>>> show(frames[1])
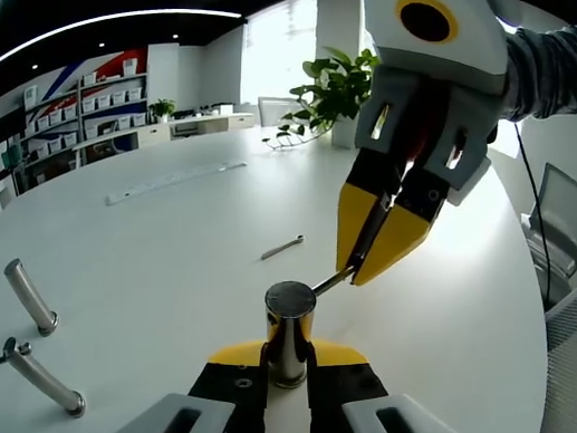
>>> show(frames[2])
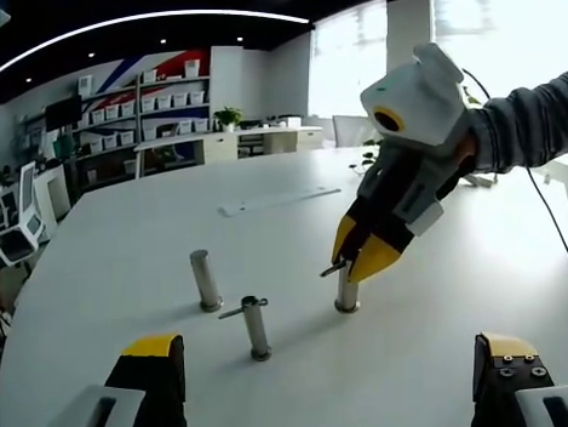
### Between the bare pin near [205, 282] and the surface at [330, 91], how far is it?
418 cm

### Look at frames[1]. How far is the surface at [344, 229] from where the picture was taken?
12 cm

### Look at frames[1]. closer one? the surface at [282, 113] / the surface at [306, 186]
The surface at [306, 186]

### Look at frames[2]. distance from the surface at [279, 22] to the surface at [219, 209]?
522 cm

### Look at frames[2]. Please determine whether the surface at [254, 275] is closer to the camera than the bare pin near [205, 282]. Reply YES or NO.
NO

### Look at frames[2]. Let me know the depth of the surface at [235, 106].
514 cm

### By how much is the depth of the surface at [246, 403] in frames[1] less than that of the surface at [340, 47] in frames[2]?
332 cm

